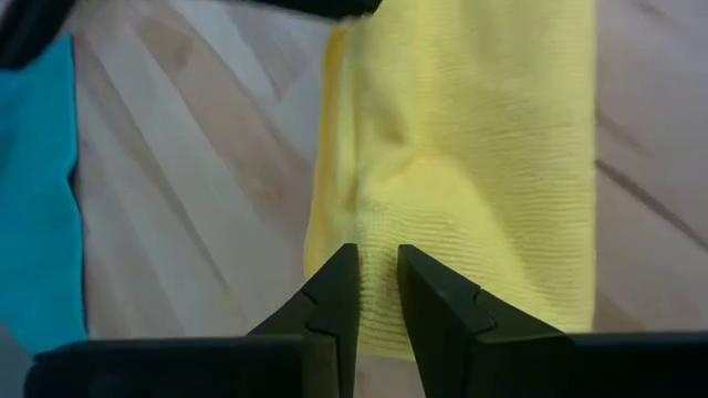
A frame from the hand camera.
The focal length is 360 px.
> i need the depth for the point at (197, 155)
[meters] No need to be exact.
The depth is 0.24 meters.
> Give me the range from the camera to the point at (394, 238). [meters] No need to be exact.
About 0.12 meters.
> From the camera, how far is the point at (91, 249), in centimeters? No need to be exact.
It's 28 centimeters away.
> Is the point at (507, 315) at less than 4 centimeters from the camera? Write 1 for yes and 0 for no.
0
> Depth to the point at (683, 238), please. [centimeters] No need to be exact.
Close to 13 centimeters.
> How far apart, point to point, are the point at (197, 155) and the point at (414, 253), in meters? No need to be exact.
It's about 0.19 meters.
